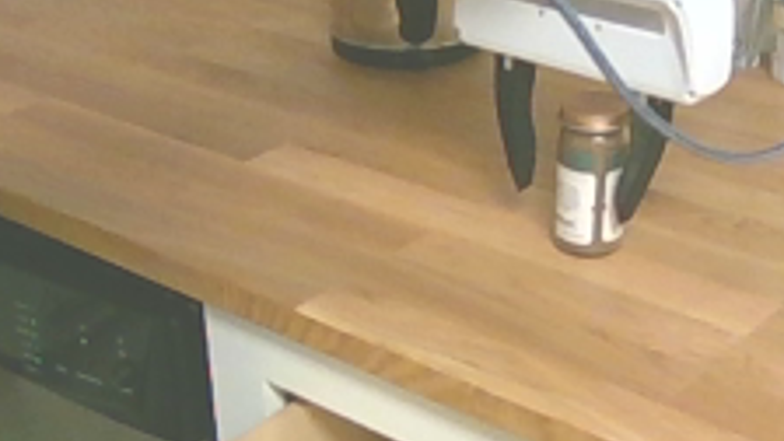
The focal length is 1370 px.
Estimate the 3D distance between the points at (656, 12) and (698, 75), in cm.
4.6
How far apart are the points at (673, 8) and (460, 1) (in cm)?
17.1
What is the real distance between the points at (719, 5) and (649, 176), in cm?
13.0
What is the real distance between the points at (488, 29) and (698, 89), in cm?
16.3
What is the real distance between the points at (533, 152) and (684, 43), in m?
0.167
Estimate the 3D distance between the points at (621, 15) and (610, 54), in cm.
2.5
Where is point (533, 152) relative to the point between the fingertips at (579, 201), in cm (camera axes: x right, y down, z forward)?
-3.0, -3.5, 1.1
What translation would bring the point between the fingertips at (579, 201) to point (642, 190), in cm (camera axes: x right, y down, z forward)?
3.6, -0.2, -4.2
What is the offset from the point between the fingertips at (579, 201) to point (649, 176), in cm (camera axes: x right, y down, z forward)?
4.0, -1.0, -4.5
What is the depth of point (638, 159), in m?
0.877
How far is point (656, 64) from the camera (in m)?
0.829
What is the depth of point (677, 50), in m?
0.815
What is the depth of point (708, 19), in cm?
79.8
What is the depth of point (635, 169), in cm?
88.2
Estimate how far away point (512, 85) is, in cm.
92.6
